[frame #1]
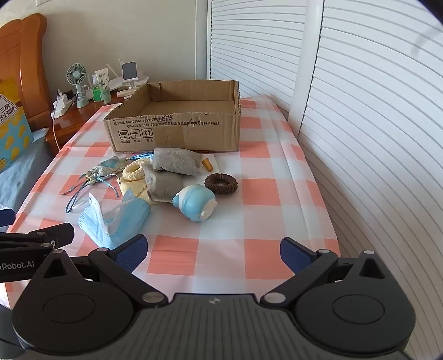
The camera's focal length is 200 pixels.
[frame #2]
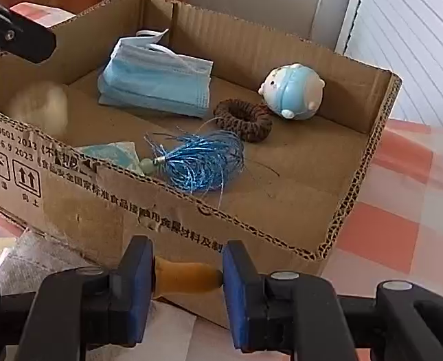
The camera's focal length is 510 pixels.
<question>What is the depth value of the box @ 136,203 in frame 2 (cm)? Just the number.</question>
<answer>24.3</answer>
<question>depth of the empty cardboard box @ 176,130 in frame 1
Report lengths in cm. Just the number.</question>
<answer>34.2</answer>
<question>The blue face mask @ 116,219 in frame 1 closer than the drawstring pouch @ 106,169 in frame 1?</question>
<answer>Yes</answer>
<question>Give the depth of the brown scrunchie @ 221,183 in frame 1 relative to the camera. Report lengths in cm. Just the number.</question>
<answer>31.3</answer>
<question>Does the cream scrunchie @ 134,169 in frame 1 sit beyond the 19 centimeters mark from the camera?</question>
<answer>Yes</answer>
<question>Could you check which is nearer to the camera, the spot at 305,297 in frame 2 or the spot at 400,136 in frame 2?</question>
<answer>spot at 305,297 in frame 2</answer>
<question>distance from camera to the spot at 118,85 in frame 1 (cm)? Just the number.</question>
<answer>80.6</answer>
